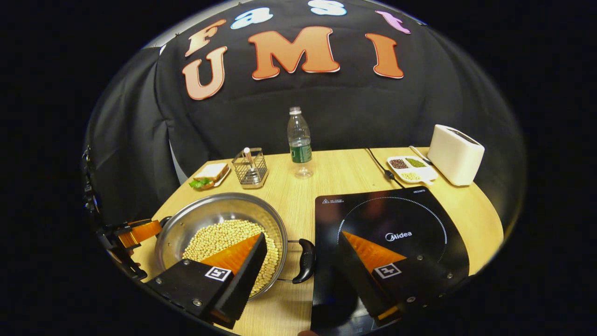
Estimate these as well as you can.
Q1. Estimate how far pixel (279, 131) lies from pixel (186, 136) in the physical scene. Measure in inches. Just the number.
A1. 25.0

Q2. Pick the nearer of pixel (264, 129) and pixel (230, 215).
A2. pixel (230, 215)

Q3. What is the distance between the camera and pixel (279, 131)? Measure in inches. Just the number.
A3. 27.0

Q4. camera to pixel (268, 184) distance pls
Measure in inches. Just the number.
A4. 18.4

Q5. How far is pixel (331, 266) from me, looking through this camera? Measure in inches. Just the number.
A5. 6.4

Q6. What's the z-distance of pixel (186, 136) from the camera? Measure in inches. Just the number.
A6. 29.1

